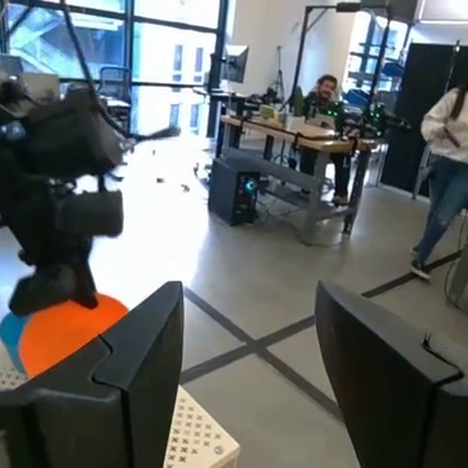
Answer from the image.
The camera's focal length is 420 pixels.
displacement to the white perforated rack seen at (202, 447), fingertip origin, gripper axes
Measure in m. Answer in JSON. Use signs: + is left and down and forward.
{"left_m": 0.029, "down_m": 0.319, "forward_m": 0.243}

